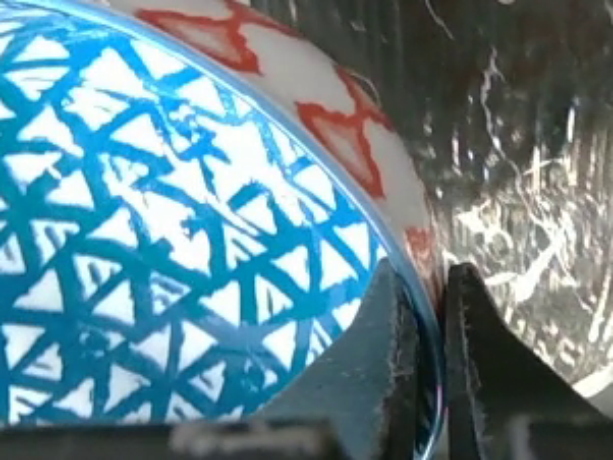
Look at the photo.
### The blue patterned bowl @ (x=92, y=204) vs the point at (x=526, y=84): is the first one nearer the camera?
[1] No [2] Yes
[1]

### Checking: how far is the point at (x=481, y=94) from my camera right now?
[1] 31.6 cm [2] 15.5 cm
[2]

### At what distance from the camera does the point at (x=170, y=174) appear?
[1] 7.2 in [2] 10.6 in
[1]

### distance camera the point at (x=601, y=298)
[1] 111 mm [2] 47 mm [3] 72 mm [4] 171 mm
[4]

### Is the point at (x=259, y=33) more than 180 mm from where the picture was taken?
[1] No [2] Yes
[1]

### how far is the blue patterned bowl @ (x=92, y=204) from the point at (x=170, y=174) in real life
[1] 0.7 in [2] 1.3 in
[1]

